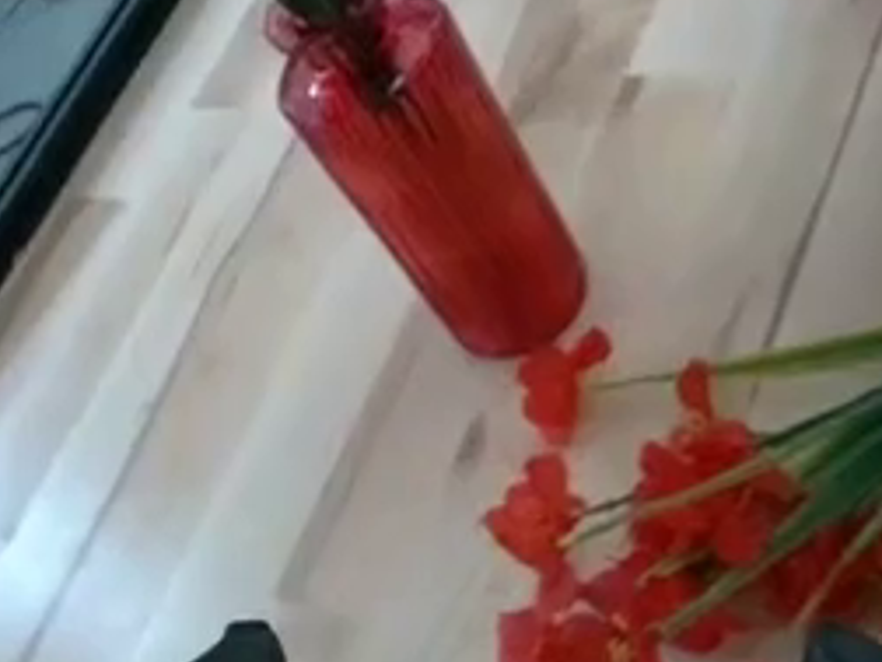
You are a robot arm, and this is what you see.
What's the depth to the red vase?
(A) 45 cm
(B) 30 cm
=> (B) 30 cm
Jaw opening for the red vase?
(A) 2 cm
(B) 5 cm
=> (B) 5 cm
